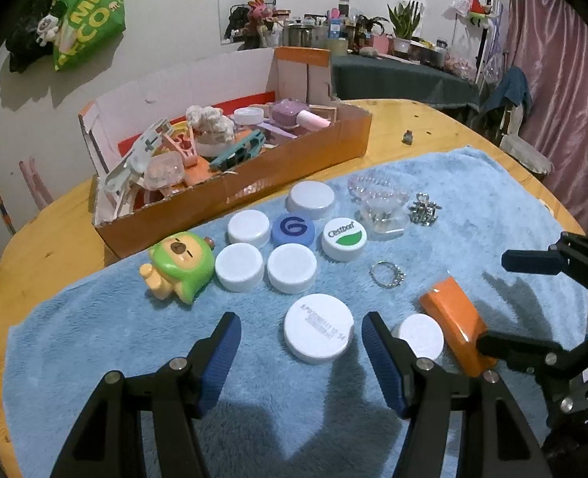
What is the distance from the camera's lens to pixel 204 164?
0.187 metres

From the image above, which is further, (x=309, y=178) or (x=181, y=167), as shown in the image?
(x=309, y=178)

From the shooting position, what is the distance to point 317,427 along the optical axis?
95 millimetres

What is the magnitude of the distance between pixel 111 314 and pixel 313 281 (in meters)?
0.147

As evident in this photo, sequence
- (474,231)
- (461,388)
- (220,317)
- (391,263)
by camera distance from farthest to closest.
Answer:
(474,231) > (391,263) > (220,317) > (461,388)

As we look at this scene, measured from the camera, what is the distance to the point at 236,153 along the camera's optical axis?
0.184 meters

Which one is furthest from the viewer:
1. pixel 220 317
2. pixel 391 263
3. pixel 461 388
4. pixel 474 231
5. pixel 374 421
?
pixel 474 231

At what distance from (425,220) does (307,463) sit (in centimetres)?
19.8

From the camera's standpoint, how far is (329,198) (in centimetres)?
19.0

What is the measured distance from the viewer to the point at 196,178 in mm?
175

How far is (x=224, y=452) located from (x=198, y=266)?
0.348ft

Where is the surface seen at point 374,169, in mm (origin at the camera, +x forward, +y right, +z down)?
(236, 83, -73)

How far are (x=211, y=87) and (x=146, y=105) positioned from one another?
0.318 feet

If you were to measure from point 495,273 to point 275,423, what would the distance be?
20.1 cm

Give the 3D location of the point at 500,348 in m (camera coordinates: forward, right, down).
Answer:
(0.084, 0.110, 0.057)

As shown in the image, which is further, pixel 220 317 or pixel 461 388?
pixel 220 317

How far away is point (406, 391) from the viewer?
60mm

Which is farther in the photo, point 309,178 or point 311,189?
point 309,178

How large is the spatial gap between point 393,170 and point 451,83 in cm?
110.6

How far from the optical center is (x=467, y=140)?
0.347m

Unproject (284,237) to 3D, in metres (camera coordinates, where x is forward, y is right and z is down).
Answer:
(0.164, -0.006, -0.001)

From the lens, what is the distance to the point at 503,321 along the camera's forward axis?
124 millimetres

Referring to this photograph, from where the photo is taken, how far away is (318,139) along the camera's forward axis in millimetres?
196
